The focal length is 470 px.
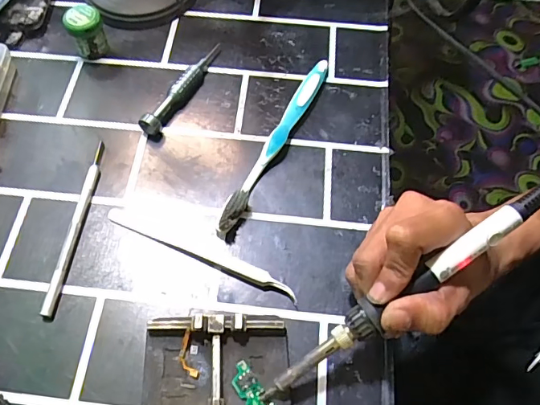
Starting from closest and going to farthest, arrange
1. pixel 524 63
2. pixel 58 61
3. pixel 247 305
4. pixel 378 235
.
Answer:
pixel 378 235 → pixel 247 305 → pixel 58 61 → pixel 524 63

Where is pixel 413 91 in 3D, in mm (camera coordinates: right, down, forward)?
(447, -349, 1487)

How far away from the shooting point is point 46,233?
0.336 meters

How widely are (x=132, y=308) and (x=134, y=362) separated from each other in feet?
0.115

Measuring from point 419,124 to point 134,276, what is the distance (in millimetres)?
1246

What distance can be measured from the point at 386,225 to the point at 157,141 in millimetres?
196

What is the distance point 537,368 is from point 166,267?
24.6cm

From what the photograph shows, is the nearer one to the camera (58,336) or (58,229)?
(58,336)

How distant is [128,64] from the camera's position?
0.416 metres

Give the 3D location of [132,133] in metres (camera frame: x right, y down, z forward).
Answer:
(-0.114, -0.057, 0.381)

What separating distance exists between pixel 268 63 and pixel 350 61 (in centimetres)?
7.5

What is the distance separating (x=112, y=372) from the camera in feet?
0.959

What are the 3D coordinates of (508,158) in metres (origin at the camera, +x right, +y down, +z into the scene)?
(0.667, -0.124, 1.350)

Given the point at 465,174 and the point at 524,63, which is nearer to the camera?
the point at 465,174

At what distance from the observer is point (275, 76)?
416 mm

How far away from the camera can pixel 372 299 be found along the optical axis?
26.9 centimetres

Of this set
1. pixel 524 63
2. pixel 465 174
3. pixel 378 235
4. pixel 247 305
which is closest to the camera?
pixel 378 235

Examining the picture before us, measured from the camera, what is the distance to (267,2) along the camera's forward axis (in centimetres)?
46.1

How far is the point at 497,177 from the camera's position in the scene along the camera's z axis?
4.313 ft

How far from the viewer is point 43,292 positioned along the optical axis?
313mm

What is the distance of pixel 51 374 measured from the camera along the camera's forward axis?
28.8 cm

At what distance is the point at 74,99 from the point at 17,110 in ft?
0.159

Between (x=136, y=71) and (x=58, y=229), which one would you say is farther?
(x=136, y=71)
